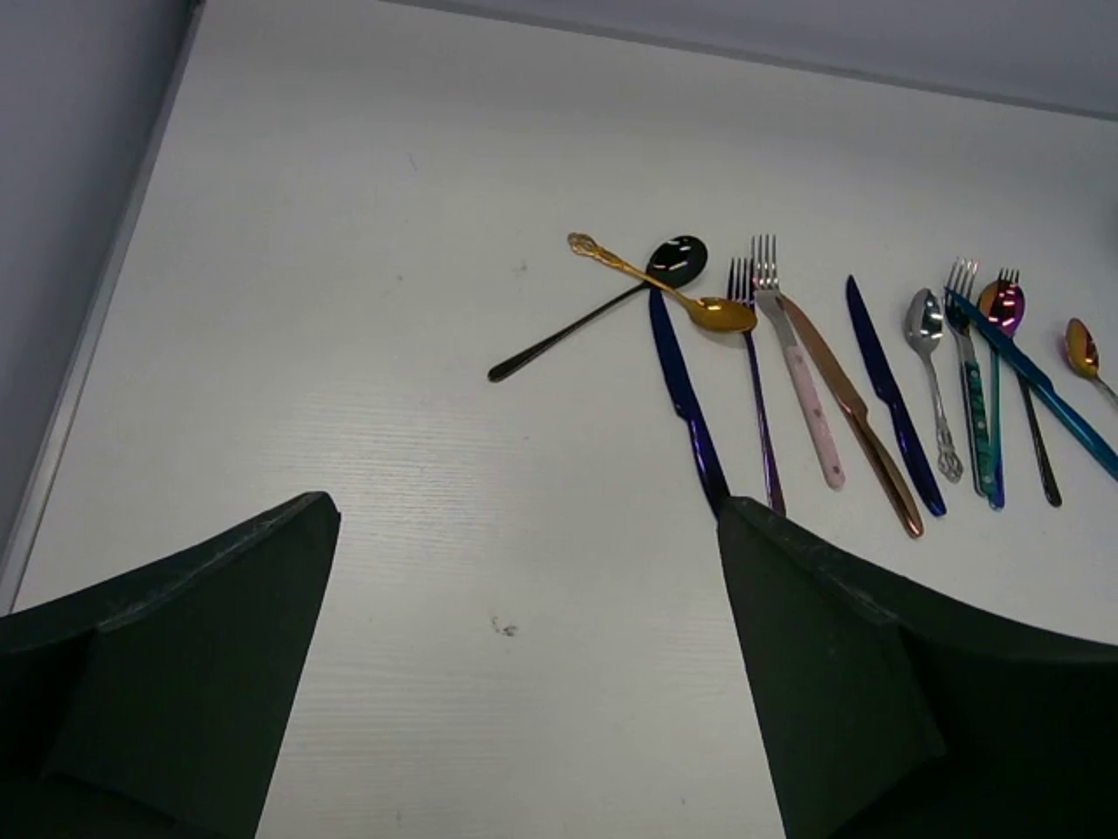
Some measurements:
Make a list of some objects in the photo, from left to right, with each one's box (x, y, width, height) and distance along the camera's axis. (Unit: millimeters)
1. black spoon: [487, 236, 220, 147]; 537 mm
2. gold spoon: [568, 232, 188, 100]; 527 mm
3. dark blue knife: [648, 288, 82, 229]; 505 mm
4. purple fork: [727, 259, 59, 257]; 552 mm
5. copper knife: [779, 295, 145, 243]; 530 mm
6. dark blue knife: [845, 276, 102, 240]; 540 mm
7. silver spoon: [905, 288, 58, 194]; 556 mm
8. dark blue knife: [945, 290, 173, 189]; 562 mm
9. black fork: [1004, 269, 58, 238]; 532 mm
10. gold spoon: [1066, 318, 52, 89]; 573 mm

